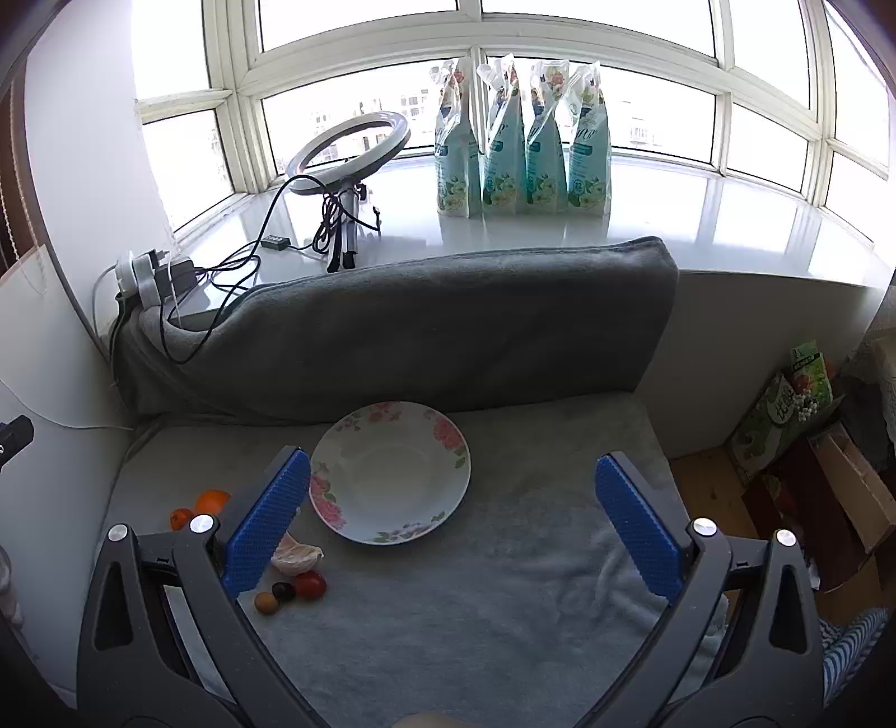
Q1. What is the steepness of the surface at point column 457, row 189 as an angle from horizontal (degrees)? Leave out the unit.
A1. 89

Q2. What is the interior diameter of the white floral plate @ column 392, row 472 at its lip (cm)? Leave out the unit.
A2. 16.3

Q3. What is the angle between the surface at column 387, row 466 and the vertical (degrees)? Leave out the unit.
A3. 86

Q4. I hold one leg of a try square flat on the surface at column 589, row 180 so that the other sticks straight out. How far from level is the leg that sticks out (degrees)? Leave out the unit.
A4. 4

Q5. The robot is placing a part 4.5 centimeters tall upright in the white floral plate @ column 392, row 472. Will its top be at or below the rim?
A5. nope

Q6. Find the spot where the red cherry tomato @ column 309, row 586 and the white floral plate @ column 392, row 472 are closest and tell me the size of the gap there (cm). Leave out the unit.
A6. 5.0

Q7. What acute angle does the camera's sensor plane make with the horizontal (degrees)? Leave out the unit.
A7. 47

